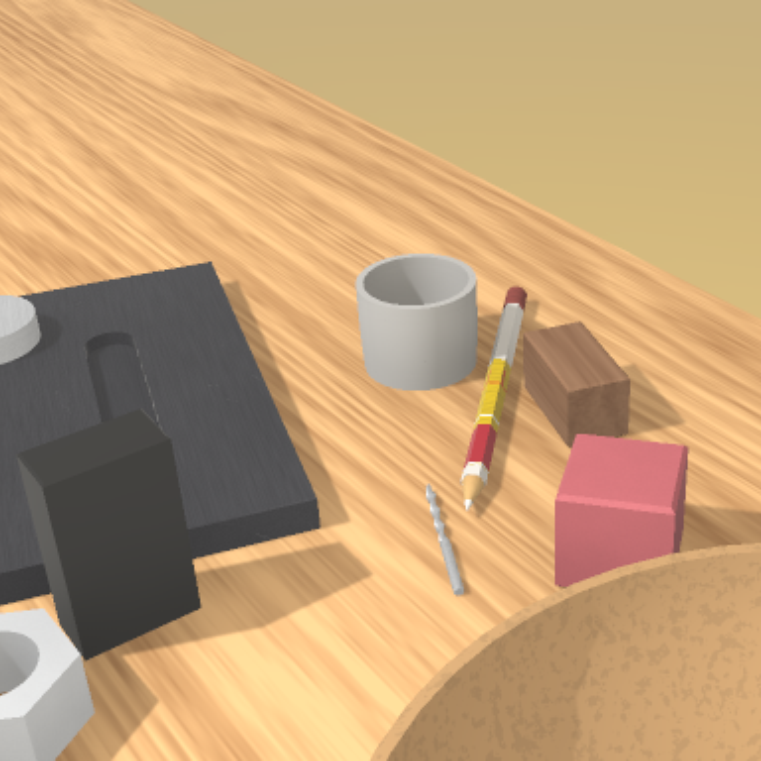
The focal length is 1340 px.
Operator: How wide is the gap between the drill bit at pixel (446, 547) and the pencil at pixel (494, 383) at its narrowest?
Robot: 7 millimetres
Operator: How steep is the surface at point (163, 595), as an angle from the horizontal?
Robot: 90 degrees
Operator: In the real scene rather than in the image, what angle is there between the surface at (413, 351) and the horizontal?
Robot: 89 degrees
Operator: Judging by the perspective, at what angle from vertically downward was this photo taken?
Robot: 59 degrees
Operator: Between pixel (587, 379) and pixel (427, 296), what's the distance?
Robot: 89 millimetres
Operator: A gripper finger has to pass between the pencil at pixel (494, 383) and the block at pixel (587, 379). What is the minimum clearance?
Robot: 5 millimetres
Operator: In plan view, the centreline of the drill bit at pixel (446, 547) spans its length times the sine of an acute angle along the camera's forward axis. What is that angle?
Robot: 82 degrees
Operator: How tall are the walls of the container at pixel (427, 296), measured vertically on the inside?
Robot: 30 millimetres
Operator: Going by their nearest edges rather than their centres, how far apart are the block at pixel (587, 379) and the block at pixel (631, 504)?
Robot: 38 millimetres
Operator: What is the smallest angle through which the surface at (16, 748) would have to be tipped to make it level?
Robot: 90 degrees
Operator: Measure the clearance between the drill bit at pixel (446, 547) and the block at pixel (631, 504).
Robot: 26 millimetres
